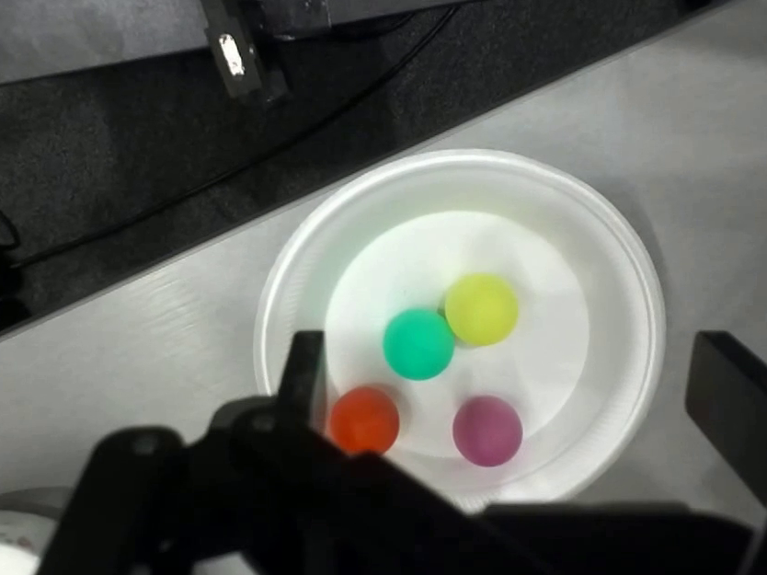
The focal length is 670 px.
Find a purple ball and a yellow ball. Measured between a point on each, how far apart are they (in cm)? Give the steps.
Purple ball: at (486, 424), depth ≈ 37.0 cm
Yellow ball: at (478, 300), depth ≈ 35.8 cm
Gap in the image plane ≈ 6.9 cm
Depth gap = 37.0 - 35.8 = 1.2 cm
Total distance = sqrt(gap in the image plane^2 + depth gap^2) = sqrt(6.9^2 + 1.2^2) = 7.0 cm
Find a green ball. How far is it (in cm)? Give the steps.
Pixel: (417, 337)
Opposite edges: (412, 379), (424, 309)
Size in the image = sqrt((424 - 412)^2 + (379 - 309)^2) = 71 px
True size ≈ 3.9 cm
Distance from the camera = focal length * true size / size in the image = 670 * 3.9 / 71 = 36.8 cm
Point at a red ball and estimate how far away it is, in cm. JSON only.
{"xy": [364, 415], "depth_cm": 37.4}
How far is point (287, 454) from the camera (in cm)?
10.7
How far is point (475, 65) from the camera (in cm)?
107.3
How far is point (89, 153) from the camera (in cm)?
110.5
